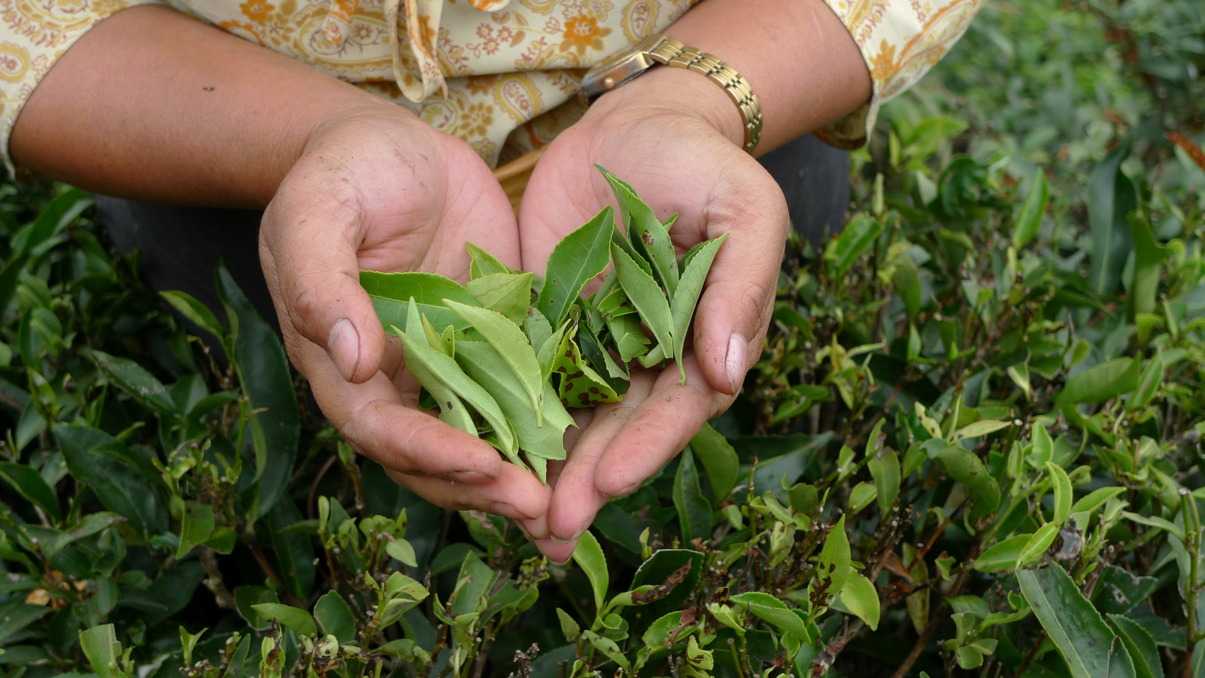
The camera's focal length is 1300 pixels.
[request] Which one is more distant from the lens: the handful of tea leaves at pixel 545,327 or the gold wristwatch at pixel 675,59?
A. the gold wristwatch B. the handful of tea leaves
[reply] A
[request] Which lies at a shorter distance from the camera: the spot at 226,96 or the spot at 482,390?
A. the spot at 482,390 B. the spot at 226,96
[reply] A
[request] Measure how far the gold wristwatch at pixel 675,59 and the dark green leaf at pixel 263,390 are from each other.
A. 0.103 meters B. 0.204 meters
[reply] B
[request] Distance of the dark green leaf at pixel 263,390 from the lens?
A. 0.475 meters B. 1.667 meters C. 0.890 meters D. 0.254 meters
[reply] A
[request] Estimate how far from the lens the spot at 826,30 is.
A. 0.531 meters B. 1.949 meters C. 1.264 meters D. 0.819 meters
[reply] A
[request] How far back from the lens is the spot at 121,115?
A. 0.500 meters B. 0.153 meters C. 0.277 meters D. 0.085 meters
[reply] A
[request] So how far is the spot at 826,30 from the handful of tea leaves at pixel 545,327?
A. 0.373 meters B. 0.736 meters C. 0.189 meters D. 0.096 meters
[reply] C
